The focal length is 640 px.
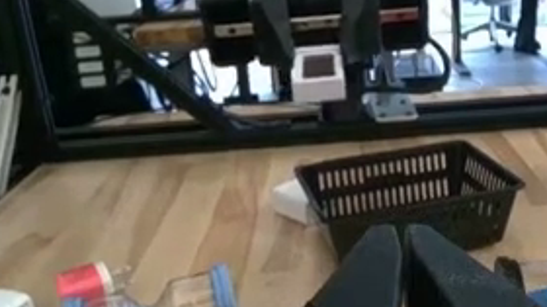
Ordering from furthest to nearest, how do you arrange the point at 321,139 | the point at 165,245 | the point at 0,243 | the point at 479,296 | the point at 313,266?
the point at 321,139
the point at 0,243
the point at 165,245
the point at 313,266
the point at 479,296

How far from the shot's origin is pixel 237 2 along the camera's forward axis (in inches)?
20.69

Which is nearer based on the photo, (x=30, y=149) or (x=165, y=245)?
(x=165, y=245)

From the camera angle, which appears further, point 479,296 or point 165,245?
point 165,245

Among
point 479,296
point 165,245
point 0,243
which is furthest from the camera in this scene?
point 0,243

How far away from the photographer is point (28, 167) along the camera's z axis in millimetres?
773

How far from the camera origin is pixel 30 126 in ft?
2.507

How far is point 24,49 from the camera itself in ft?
2.423

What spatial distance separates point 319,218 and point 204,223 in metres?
0.156

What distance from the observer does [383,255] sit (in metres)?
0.090

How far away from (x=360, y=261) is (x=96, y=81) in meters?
1.814

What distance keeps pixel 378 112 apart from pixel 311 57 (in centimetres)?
29.5

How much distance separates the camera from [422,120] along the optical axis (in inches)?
28.90

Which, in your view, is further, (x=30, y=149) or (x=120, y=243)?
(x=30, y=149)

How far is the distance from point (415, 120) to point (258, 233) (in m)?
0.275

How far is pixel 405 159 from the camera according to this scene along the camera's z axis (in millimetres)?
536

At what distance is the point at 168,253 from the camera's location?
0.535 meters

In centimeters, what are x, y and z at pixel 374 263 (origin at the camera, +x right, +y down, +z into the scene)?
(1.4, 1.5, 8.7)

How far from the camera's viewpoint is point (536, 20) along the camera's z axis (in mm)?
3557

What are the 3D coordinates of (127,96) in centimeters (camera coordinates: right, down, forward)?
(-39.7, -15.9, 183.5)

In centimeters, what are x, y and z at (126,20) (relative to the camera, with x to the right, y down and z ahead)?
(-41.4, -38.2, 188.4)

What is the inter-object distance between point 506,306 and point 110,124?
2.621ft

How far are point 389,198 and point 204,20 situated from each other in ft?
0.702
